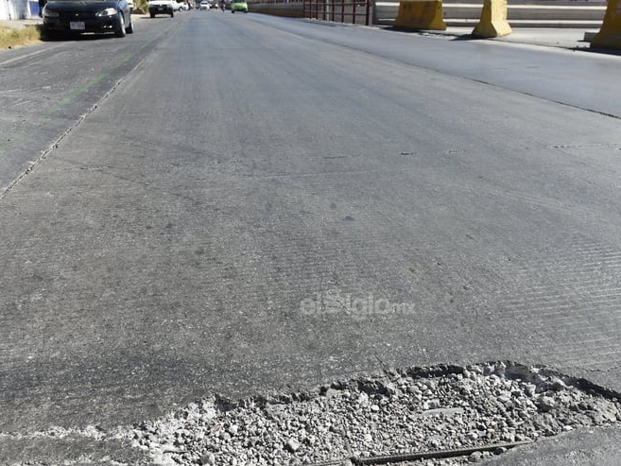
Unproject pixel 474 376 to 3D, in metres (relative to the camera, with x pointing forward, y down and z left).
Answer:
(2.05, 0.49, -0.56)

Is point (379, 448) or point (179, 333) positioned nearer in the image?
point (379, 448)

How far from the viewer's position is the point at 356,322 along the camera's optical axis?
2375 millimetres

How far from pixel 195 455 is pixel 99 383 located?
19.4 inches

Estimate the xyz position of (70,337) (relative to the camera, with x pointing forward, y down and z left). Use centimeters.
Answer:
(223, 40, 91)

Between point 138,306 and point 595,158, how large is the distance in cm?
390

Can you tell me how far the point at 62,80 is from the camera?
8.74 metres

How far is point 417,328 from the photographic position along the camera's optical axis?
7.64 feet

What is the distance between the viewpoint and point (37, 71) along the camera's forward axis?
9895mm

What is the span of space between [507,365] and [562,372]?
0.60 ft

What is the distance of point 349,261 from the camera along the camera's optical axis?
2937mm

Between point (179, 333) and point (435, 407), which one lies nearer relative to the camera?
point (435, 407)

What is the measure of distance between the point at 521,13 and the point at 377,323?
30.4m

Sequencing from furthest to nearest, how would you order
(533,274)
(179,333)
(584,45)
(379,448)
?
(584,45)
(533,274)
(179,333)
(379,448)

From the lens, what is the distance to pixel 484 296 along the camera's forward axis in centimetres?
260

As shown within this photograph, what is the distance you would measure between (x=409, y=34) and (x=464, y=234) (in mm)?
20697

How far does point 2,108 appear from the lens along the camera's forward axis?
6.57 metres

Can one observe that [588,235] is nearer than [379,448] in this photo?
No

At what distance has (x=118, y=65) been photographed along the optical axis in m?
10.9

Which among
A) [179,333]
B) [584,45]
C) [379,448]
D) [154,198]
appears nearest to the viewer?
[379,448]

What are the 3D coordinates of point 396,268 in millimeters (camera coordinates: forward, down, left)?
(2862, 173, -413)

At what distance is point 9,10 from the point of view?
27425 mm

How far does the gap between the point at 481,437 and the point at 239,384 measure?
0.78 m
